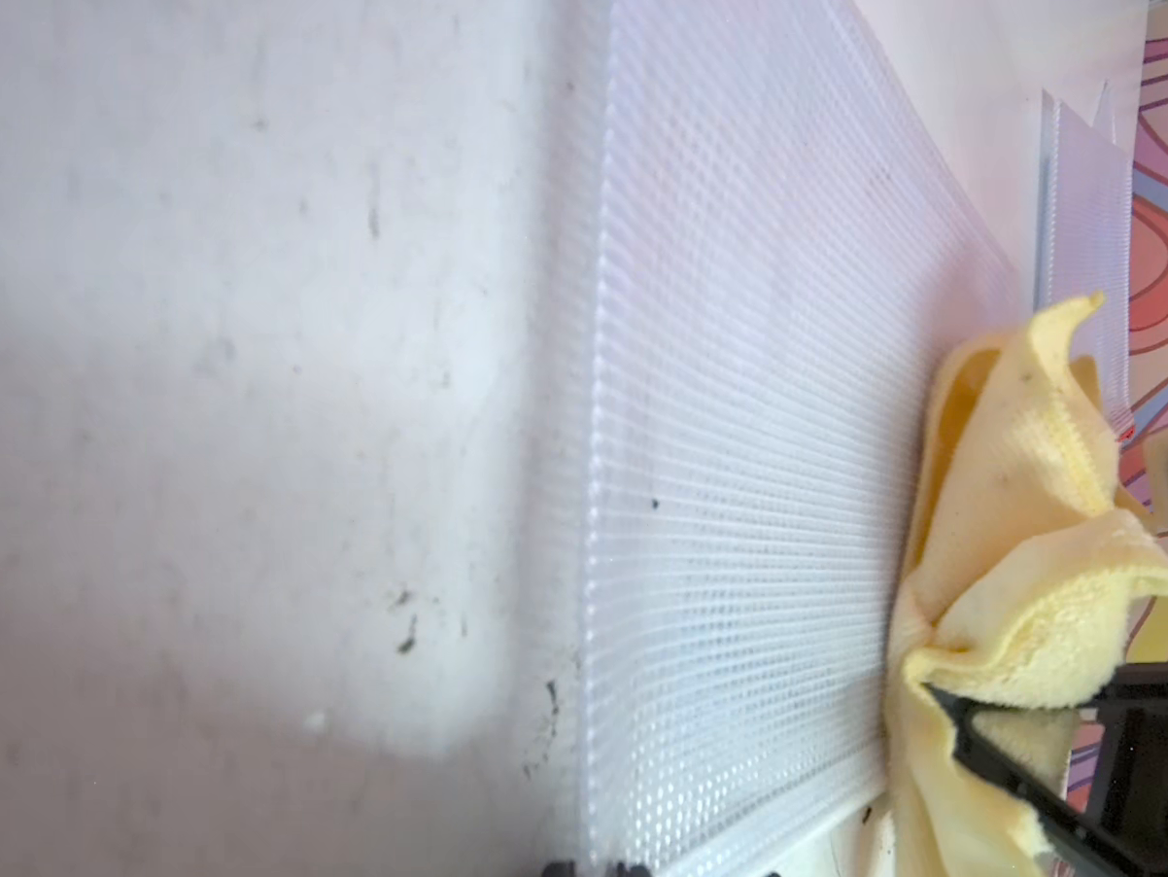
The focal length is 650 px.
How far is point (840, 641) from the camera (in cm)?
15.3
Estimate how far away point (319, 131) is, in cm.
6.2
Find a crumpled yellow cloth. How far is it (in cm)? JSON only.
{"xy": [1013, 588], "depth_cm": 15.6}
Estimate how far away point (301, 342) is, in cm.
6.2
